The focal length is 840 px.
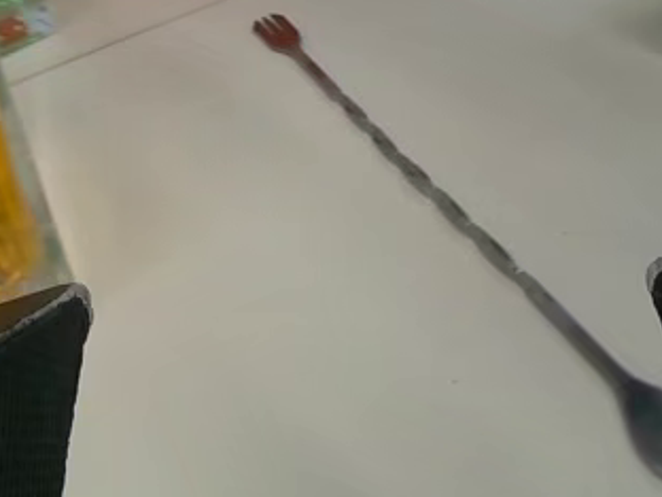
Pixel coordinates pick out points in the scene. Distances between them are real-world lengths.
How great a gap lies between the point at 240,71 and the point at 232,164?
0.212 ft

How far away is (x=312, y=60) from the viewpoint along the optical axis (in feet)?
1.09

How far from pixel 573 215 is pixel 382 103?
0.287 ft

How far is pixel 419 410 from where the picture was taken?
202 mm

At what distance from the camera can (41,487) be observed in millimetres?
81

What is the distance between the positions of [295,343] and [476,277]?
0.179 ft

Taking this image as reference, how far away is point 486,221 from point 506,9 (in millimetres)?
141

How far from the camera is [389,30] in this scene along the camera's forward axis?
34.8cm

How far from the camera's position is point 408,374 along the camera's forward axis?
0.21 metres

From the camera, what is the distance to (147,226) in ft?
0.86

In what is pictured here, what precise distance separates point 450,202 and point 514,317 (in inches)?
2.00

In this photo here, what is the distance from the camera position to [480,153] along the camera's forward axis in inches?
11.00

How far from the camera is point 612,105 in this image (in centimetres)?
29.6

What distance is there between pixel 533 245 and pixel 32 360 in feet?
0.61

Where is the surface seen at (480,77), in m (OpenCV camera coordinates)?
(0.056, -0.065, 0.316)

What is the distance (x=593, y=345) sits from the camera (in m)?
0.21

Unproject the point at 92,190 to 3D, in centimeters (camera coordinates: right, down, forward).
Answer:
(-8.1, -2.0, 27.9)

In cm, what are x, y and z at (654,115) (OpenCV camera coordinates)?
(11.0, -4.6, 28.9)
